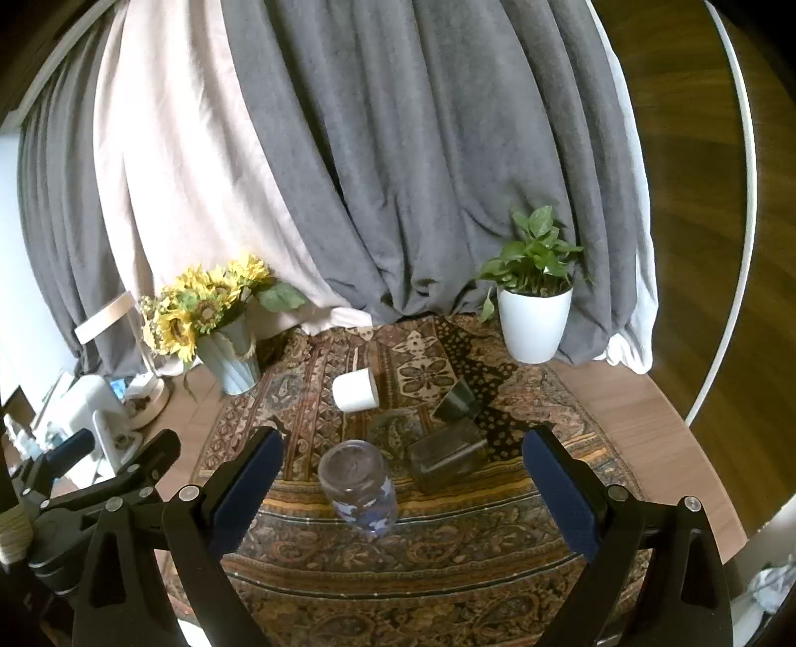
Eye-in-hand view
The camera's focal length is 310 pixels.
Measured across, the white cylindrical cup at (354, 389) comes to 2.9 inches.
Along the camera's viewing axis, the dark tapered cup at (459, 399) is 16.9 inches out.
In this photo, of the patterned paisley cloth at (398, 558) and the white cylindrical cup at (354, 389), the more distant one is the white cylindrical cup.
